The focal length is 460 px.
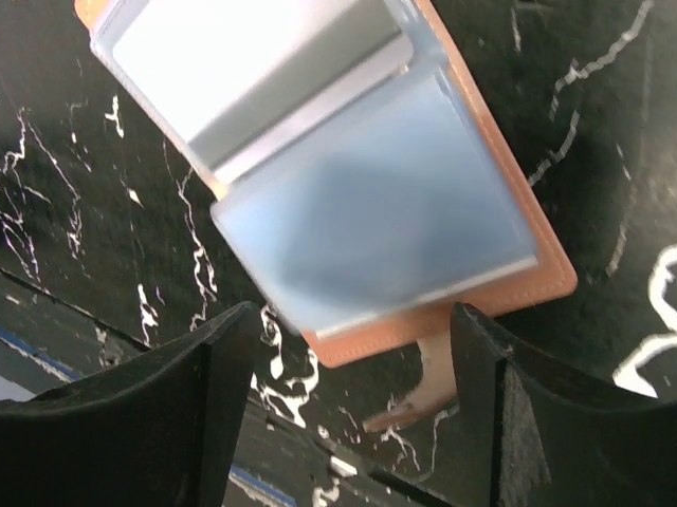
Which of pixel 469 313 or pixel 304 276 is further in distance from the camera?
pixel 304 276

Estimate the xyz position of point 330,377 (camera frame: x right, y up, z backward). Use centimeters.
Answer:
(-0.3, -5.6, -20.7)

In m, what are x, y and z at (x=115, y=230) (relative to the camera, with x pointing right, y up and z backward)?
(-0.104, 0.011, -0.224)

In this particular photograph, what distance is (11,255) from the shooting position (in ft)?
0.927

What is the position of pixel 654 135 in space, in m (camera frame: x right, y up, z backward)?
(0.078, 0.029, -0.107)

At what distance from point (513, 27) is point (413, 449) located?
17.4 cm

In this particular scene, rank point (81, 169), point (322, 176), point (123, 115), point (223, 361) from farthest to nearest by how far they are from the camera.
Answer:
point (81, 169)
point (123, 115)
point (322, 176)
point (223, 361)

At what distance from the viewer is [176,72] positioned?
14.7 centimetres

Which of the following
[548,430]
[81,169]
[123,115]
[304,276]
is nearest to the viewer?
[548,430]

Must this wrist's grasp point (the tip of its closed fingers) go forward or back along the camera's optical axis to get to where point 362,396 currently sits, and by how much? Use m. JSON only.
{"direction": "forward", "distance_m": 0.054}

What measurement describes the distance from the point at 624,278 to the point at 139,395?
12.6 cm

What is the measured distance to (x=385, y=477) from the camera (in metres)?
0.227

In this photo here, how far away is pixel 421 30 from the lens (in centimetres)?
11.3

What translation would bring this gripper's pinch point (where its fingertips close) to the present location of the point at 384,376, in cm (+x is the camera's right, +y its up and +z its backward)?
(1.5, -3.3, -4.2)

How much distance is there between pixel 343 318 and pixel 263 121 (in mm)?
71

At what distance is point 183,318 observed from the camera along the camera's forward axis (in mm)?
235

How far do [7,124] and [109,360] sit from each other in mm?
146

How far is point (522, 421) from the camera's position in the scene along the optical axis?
77 mm

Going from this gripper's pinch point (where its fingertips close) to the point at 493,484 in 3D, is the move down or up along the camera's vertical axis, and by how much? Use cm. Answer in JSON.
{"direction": "down", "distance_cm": 3.1}

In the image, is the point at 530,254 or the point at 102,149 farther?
the point at 102,149

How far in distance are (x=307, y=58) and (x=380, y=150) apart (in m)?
0.032

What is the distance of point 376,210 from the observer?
0.449 feet

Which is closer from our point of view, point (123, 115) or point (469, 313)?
point (469, 313)

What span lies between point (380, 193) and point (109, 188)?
0.138 m

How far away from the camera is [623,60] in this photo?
10.3 cm

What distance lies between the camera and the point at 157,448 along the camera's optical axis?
80 millimetres

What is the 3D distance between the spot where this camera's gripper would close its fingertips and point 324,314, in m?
0.020
